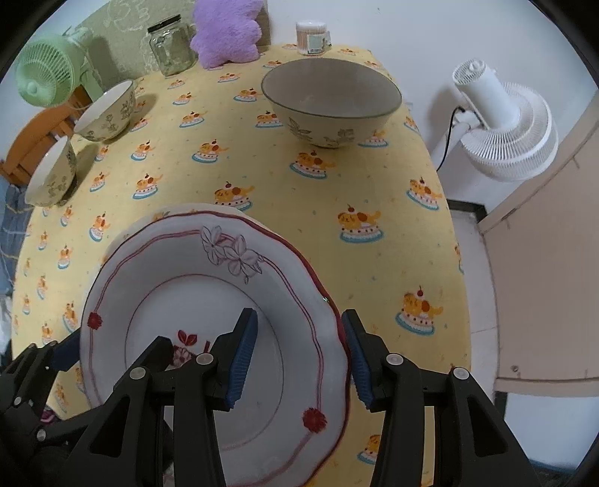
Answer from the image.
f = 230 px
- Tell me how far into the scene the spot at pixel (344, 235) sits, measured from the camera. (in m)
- It's 0.184 m away.
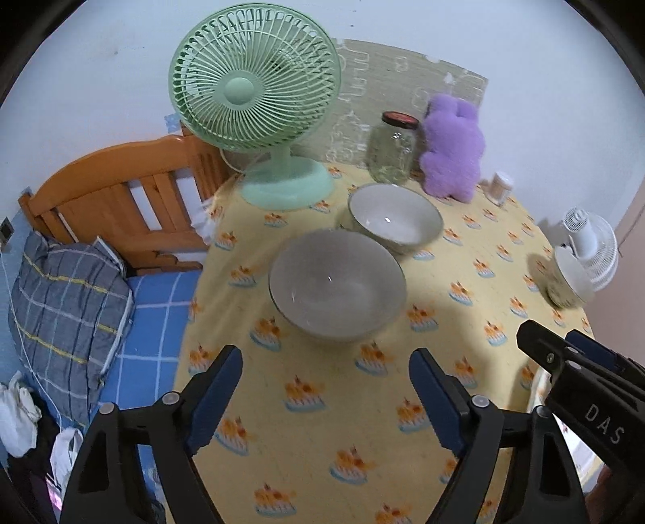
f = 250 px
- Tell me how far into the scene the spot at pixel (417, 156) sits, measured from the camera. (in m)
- It's 0.471 m away.
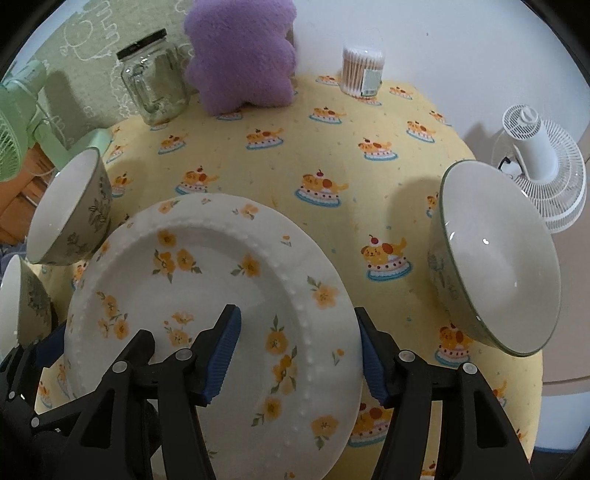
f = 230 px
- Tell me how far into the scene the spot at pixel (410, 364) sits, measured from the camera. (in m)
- It's 0.068 m away.
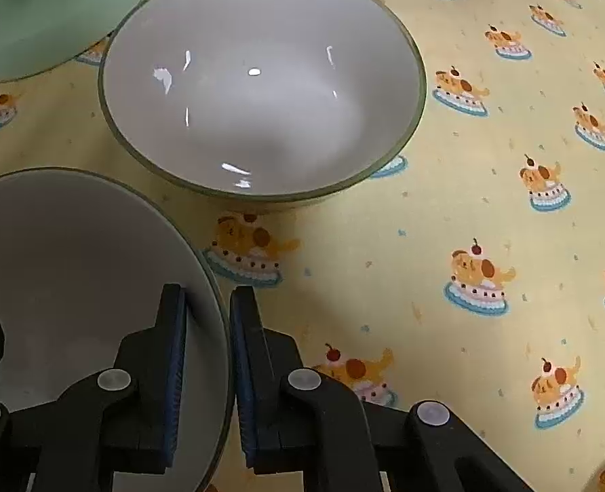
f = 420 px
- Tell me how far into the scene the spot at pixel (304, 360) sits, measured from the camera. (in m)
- It's 0.173 m away.
